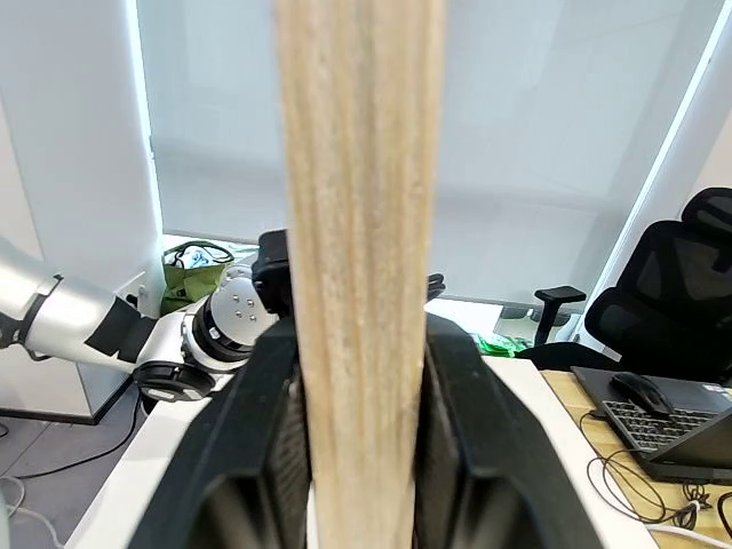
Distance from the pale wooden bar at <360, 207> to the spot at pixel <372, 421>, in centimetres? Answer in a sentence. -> They're about 4.0 cm apart.
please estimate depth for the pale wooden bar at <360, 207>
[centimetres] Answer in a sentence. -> It's about 5.8 cm away.
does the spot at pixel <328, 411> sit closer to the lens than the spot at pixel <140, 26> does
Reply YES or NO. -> YES
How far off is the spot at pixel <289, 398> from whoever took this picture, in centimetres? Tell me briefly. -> Roughly 6.1 cm from the viewpoint.
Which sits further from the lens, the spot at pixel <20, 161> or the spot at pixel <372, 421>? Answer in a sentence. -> The spot at pixel <20, 161> is the more distant one.
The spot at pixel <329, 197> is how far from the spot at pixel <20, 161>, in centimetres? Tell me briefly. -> Around 129.9 cm.
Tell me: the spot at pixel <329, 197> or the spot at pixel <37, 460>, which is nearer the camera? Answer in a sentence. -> The spot at pixel <329, 197> is the nearer one.
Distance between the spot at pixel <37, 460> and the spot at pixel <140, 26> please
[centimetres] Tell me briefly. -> 152.5 cm
